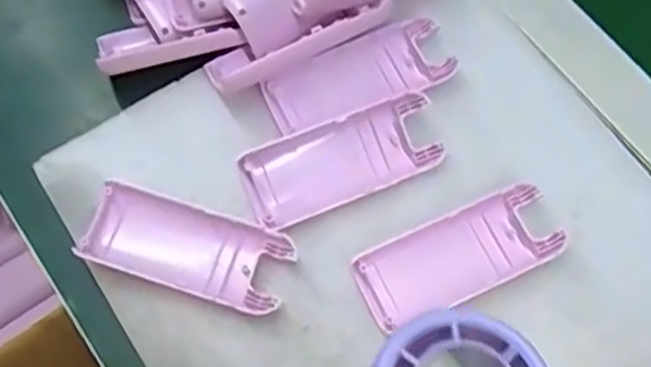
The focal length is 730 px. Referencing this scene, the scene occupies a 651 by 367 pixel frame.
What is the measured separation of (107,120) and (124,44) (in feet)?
0.168

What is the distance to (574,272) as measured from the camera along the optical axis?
0.376 m

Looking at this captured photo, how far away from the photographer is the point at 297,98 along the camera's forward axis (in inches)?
16.35

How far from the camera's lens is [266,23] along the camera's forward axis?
392 mm

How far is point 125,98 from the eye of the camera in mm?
409

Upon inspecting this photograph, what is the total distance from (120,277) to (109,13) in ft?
0.552

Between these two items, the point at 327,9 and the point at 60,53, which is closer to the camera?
the point at 327,9

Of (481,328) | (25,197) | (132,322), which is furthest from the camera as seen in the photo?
(25,197)

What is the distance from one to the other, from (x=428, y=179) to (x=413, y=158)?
14 millimetres

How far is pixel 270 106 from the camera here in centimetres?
41.3

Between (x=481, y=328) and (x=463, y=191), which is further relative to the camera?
(x=463, y=191)

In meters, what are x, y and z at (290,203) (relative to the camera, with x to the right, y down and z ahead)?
(-0.018, 0.010, 0.383)

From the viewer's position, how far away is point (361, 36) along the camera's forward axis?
40.7 cm

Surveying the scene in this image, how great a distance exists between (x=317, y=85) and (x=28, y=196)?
0.561ft

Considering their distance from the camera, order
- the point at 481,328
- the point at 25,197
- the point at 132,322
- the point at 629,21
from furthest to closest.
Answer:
the point at 629,21, the point at 25,197, the point at 132,322, the point at 481,328

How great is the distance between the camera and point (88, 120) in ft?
1.330

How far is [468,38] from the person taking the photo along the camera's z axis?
416mm

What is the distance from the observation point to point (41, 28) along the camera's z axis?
0.447 m

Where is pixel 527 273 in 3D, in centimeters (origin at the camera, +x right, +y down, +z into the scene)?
(10.2, 4.6, 37.2)

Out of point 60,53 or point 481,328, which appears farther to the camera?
point 60,53

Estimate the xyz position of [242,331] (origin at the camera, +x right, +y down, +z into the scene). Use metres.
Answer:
(-0.042, 0.074, 0.368)

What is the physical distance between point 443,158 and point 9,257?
367mm

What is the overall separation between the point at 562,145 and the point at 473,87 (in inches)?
2.27
